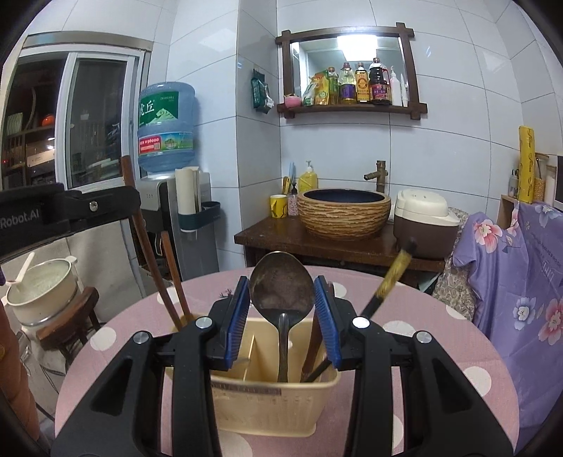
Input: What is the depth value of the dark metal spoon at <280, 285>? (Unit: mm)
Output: 119 millimetres
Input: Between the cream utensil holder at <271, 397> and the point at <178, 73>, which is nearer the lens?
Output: The cream utensil holder at <271, 397>
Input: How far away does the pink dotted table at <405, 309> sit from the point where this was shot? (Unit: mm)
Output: 376 millimetres
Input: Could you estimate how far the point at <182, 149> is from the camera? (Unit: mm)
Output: 763 millimetres
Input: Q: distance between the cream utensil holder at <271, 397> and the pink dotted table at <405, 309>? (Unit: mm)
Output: 369 millimetres
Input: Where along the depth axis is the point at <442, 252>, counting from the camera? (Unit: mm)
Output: 533 millimetres
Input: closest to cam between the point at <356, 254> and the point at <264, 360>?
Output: The point at <264, 360>
